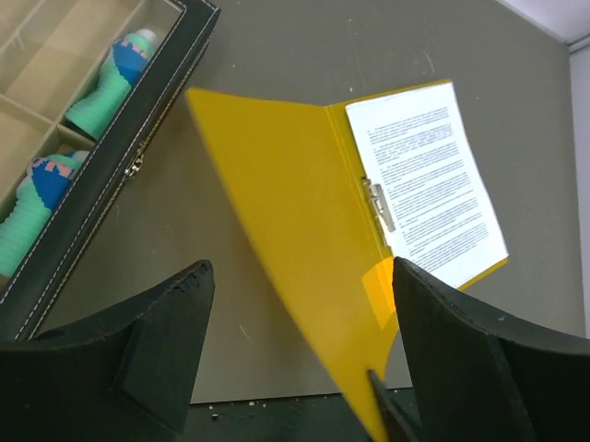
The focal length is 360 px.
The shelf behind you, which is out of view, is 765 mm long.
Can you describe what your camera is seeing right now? Two black gripper fingers are at a yellow folder that lies open with printed pages inside, next to a dark-edged case holding rolled-up green and blue fabric items on a grey surface.
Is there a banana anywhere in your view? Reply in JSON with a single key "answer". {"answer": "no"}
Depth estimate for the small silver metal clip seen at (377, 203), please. About 19.5 in
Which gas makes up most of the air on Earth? Nitrogen
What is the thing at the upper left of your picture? A dark-edged case with compartments
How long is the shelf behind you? The shelf behind me is 765 mm long.
